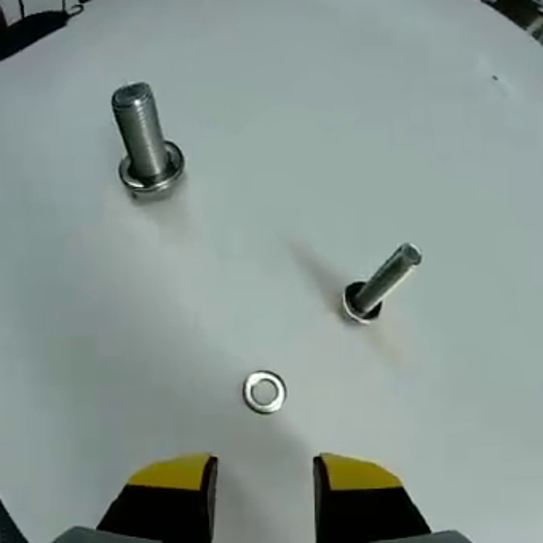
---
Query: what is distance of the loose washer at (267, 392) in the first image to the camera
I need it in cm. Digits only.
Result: 15.0
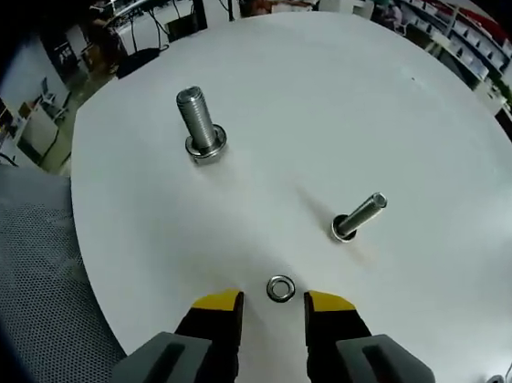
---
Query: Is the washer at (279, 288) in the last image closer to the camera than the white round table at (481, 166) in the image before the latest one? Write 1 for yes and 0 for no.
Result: 1
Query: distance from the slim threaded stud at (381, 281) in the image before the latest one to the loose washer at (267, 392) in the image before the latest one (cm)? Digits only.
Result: 6.9
